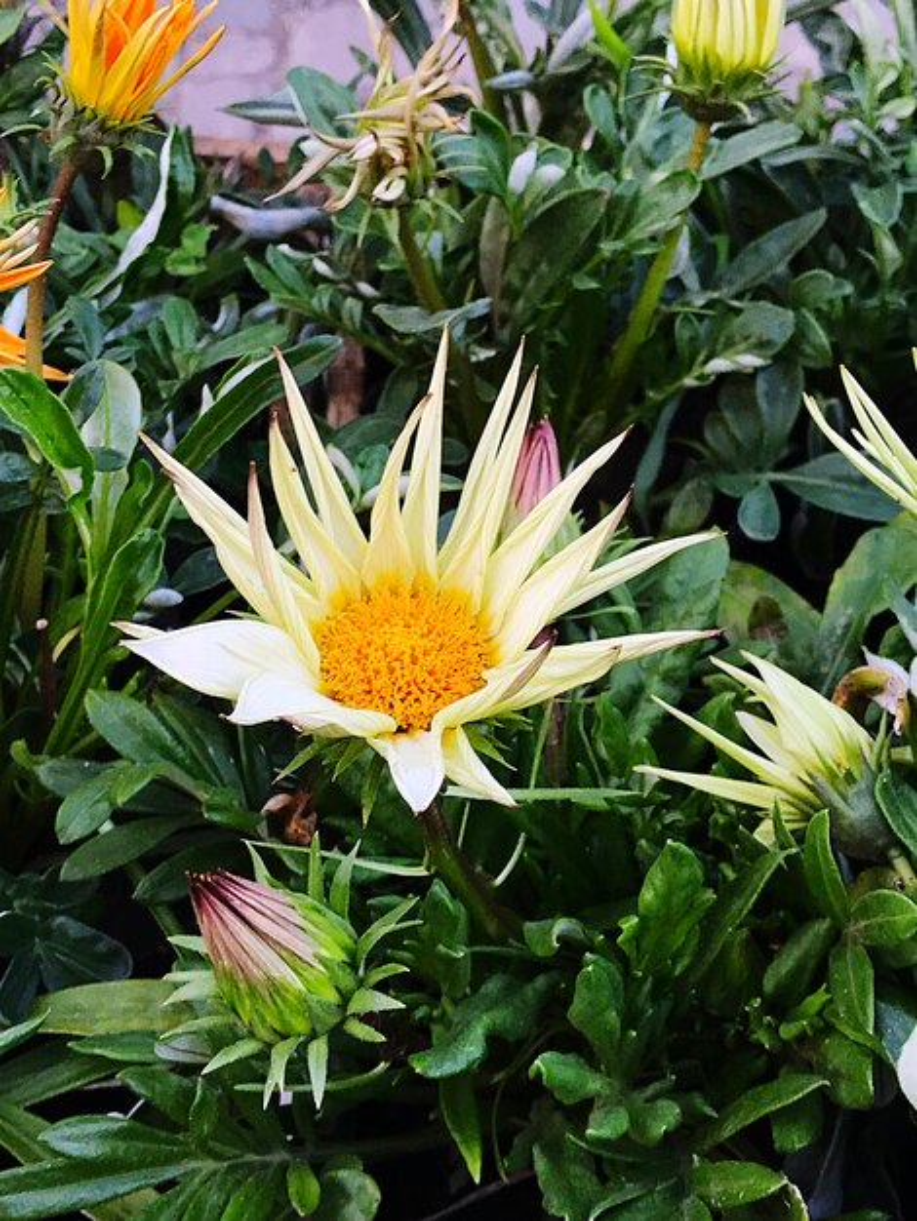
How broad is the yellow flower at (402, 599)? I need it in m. Roughly 0.08 m.
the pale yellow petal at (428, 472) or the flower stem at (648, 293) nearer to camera It's the pale yellow petal.
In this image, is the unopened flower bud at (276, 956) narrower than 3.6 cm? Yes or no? Yes
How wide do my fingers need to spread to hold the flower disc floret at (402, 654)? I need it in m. Looks like 0.02 m.
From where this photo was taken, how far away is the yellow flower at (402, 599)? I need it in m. Somewhere near 0.30 m.
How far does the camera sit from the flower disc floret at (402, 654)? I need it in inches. 11 in.
